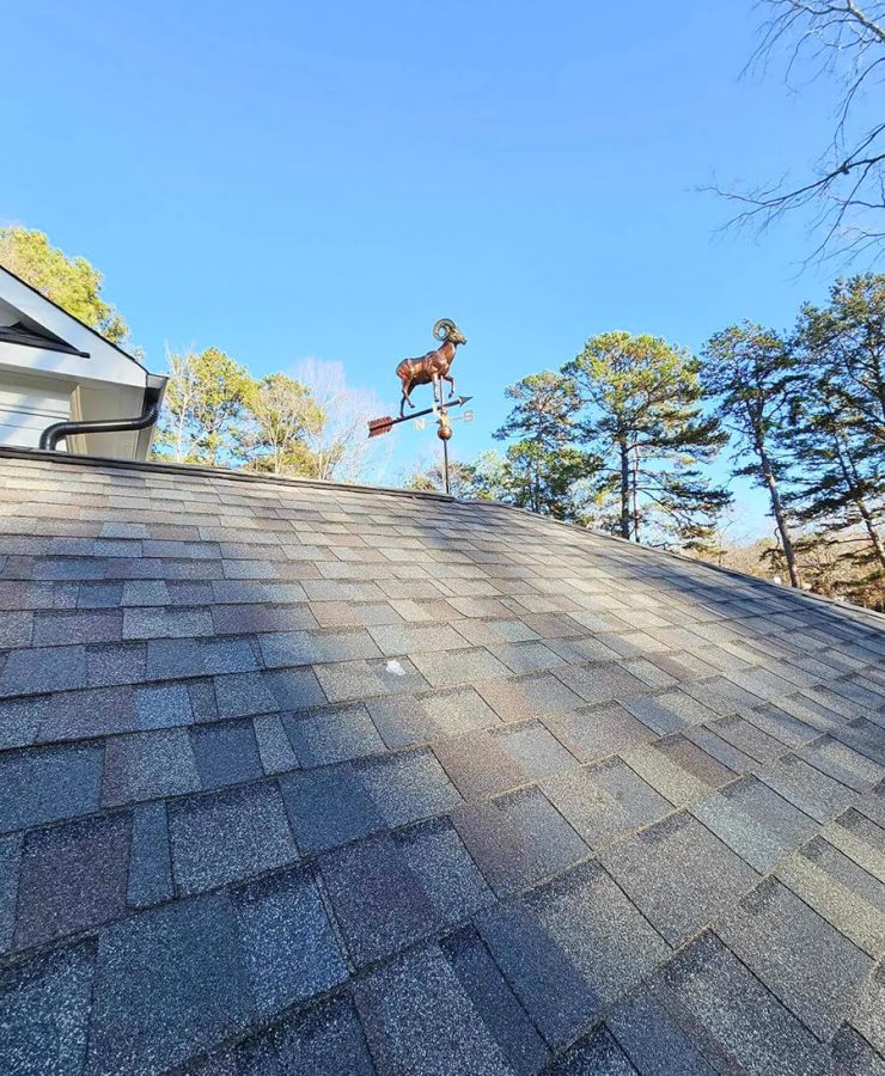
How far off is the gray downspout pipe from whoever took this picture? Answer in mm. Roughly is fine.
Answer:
3278
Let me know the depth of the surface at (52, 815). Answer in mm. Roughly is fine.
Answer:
1025
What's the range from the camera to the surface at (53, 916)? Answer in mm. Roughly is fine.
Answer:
937
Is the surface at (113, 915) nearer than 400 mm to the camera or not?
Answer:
nope
